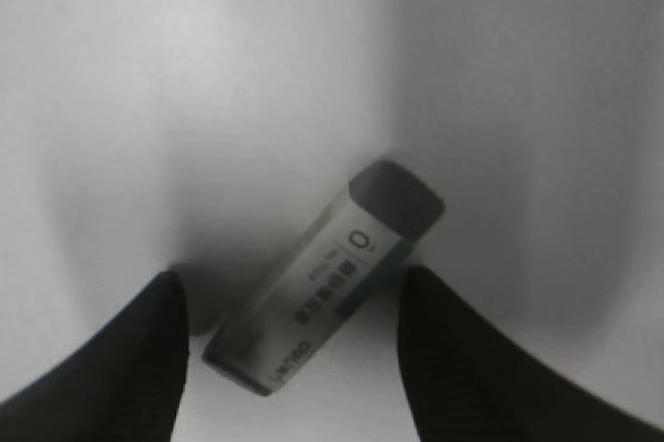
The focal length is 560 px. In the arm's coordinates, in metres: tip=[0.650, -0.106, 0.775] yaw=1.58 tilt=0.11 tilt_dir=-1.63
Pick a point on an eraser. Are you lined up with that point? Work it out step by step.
Eraser: pixel (326, 291)
Where the gripper would land: (297, 315)
Gap right in the picture ≈ 0.007 m
Gap up in the picture ≈ 0.010 m
Picture right, in the arm's axes = (cos(yaw), sin(yaw)) = (cos(1.58), sin(1.58)) = (-0.009, 1.000)
Picture up, in the arm's axes = (-sin(yaw), cos(yaw)) = (-1.000, -0.009)
Move = gap right × picture right + gap up × picture up = 0.007 × (-0.009, 1.000) + 0.010 × (-1.000, -0.009) = (-0.010, 0.007) m
Goal = tip + move = (0.650, -0.106) + (-0.010, 0.007) = (0.640, -0.099) m
Distance to move = √((-0.010)² + 0.007²) = 0.012 m
Lined up (within 0.02 m)? 0.012 < 0.02, so yes
